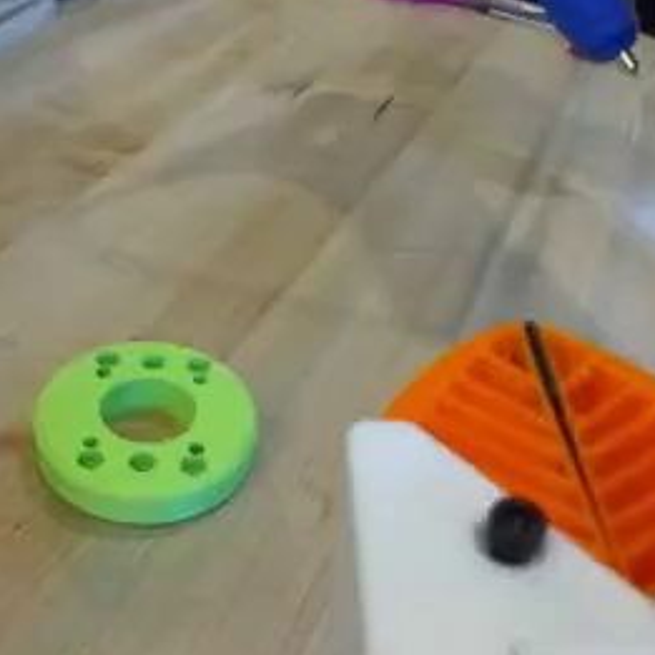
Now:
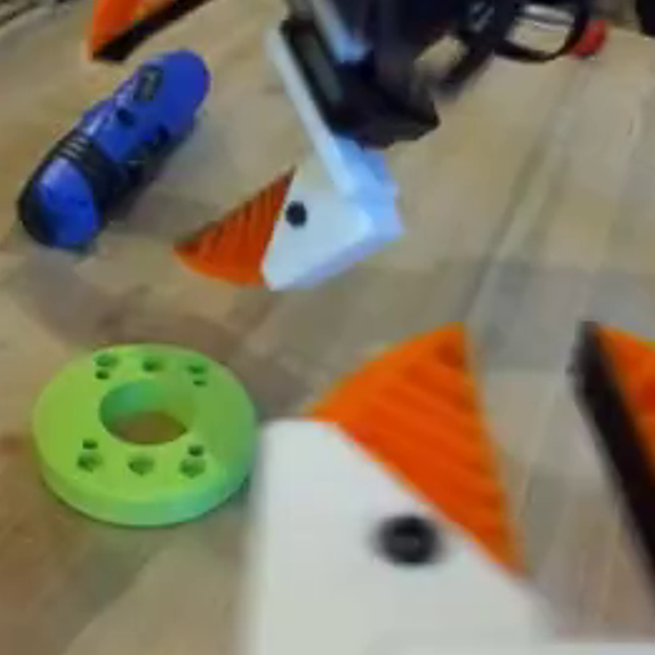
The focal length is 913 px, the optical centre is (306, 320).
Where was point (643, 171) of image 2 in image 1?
[644, 171]
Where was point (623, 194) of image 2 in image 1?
[624, 194]
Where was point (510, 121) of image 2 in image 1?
[511, 120]
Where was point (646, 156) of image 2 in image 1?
[646, 156]
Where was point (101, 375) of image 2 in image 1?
[101, 373]
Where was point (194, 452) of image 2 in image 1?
[194, 451]
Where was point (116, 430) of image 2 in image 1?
[117, 428]
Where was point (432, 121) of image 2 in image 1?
moved
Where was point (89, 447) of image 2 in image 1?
[89, 445]
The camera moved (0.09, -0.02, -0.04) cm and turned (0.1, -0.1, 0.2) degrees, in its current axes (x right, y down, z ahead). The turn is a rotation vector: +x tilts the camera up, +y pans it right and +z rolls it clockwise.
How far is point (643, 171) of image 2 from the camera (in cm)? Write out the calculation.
In image 1: (644, 171)
Lens distortion: small
With the camera's turn undone = (644, 171) rotated by (-0.1, 0.1, -0.2) degrees = (645, 171)
Shift in x = 645 - 643 = 2 px, too small to triangulate
Depth by eye: about 65.6 cm
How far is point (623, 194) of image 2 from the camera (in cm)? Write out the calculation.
In image 1: (624, 194)
Lens distortion: small
With the camera's turn undone = (624, 194) rotated by (-0.1, 0.1, -0.2) degrees = (625, 194)
Shift in x = 625 - 623 = 2 px, too small to triangulate
Depth by eye: about 62.2 cm
